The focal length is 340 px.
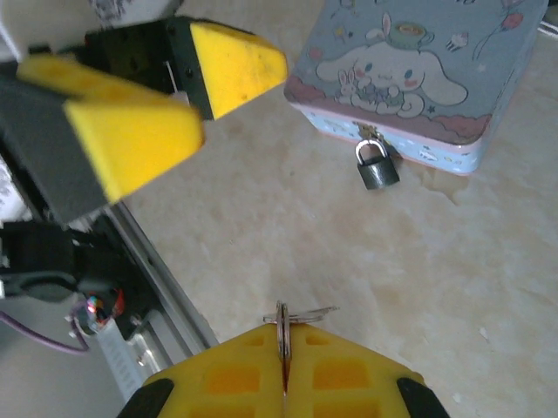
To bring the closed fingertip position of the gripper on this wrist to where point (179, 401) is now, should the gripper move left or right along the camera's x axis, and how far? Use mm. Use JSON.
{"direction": "left", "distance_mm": 18}

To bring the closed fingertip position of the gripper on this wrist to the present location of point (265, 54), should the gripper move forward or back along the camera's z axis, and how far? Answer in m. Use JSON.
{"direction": "forward", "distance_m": 0.098}

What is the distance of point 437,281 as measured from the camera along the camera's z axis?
0.946 ft

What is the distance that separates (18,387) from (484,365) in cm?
66.5

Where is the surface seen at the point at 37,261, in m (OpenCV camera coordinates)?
(-0.257, 0.056, 0.357)

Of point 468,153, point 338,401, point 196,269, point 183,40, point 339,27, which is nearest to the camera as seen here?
point 338,401

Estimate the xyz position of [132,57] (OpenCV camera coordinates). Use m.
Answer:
(-0.082, -0.083, 0.186)

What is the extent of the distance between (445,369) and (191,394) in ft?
0.905

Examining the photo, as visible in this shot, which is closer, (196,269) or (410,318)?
(410,318)

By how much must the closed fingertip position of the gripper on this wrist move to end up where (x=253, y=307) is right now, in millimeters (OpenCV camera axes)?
(-31, 72, 275)

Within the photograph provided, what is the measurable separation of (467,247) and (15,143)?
0.304 m

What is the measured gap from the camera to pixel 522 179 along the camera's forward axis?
0.275 metres

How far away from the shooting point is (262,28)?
1.505 ft

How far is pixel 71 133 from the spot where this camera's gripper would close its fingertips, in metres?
0.089

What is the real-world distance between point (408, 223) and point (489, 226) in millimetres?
64

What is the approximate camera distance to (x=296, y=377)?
6.4 cm

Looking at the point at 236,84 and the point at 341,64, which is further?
the point at 341,64

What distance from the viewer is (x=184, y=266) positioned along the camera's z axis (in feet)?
1.405

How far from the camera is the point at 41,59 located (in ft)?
0.400

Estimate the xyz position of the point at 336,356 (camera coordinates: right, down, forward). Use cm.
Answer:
(1.2, 3.1, 7.2)

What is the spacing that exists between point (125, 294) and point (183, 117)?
40.8 cm

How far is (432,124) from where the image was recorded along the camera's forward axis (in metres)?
0.247

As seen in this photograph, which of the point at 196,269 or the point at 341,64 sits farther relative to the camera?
the point at 196,269

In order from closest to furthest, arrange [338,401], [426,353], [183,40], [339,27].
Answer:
[338,401] < [183,40] < [426,353] < [339,27]

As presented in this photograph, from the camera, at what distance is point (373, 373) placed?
0.065 meters

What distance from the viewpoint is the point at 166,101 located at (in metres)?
0.113

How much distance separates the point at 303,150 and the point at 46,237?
30.1cm
